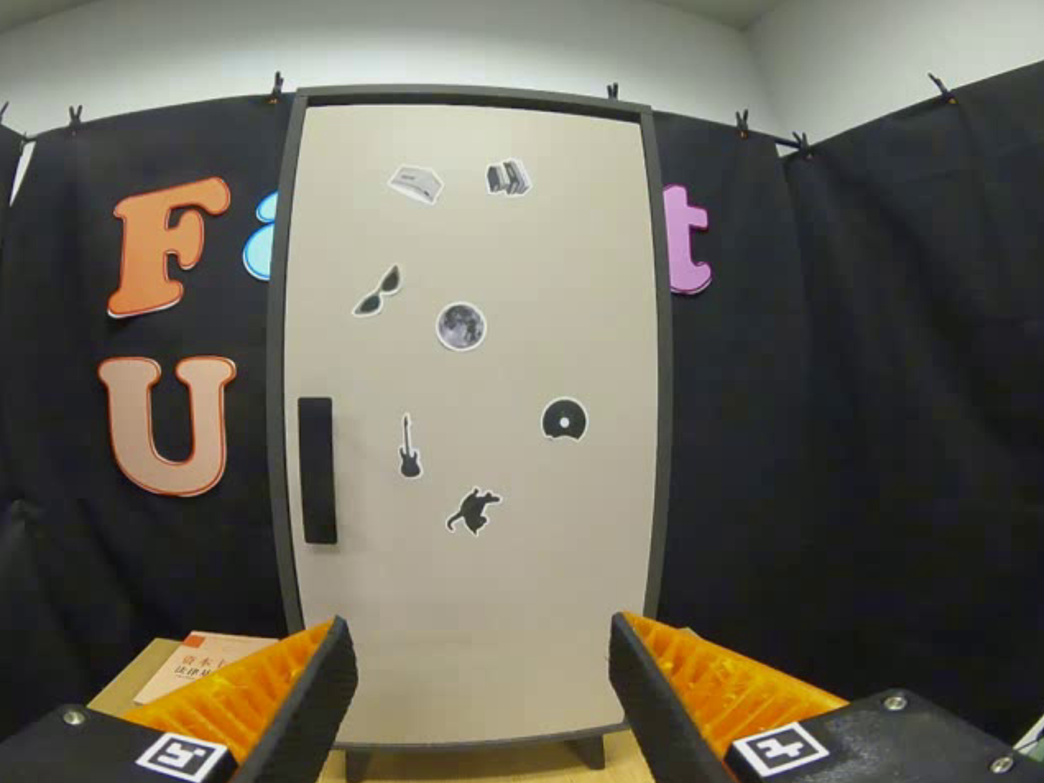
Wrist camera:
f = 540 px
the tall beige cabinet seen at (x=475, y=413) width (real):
36.2 cm.
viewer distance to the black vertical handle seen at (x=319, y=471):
43.9 cm.
